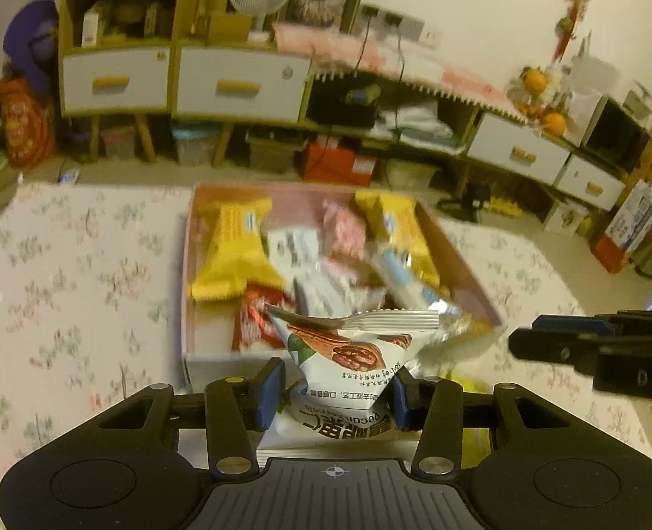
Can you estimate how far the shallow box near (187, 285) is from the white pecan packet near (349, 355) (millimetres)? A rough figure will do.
149

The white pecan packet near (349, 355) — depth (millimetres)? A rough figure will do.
126

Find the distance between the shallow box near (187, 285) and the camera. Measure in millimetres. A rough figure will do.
229

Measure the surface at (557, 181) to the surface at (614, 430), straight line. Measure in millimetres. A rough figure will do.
1221

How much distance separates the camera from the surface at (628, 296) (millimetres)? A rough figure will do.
1145

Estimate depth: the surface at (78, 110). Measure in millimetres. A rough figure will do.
788

